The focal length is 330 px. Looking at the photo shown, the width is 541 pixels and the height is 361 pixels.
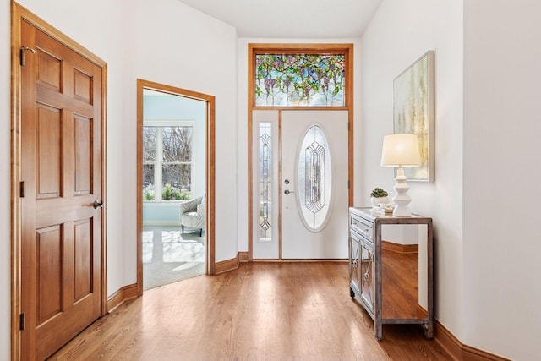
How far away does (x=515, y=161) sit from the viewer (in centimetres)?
190

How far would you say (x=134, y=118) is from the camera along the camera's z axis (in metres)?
3.29

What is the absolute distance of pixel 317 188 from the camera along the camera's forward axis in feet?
15.0

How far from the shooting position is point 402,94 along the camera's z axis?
2951mm

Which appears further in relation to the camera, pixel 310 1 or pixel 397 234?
pixel 310 1

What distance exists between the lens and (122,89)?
3.20 m

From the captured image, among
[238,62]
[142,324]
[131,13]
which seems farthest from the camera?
[238,62]

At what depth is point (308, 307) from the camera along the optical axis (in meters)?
3.01

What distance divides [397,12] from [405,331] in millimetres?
2824

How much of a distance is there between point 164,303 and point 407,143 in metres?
2.52

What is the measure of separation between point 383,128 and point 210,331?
2645 mm

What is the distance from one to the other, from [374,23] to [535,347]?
3481 millimetres

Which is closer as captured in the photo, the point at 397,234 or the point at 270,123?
the point at 397,234

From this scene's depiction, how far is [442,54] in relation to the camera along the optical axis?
2.30 metres

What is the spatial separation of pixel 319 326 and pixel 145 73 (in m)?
2.86

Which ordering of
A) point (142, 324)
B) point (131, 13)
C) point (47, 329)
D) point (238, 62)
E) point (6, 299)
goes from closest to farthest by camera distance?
1. point (6, 299)
2. point (47, 329)
3. point (142, 324)
4. point (131, 13)
5. point (238, 62)

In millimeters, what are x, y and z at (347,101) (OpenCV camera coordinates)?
(1066, -1107, 4668)

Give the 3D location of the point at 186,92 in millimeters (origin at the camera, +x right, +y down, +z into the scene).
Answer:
(-945, -987, 3762)

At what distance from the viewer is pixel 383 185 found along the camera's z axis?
12.0ft

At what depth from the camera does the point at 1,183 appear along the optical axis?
5.89 feet

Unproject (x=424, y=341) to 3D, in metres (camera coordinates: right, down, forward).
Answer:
(1.09, 1.14, 2.36)

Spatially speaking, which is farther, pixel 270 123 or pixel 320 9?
pixel 270 123

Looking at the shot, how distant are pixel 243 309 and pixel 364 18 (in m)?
3.56
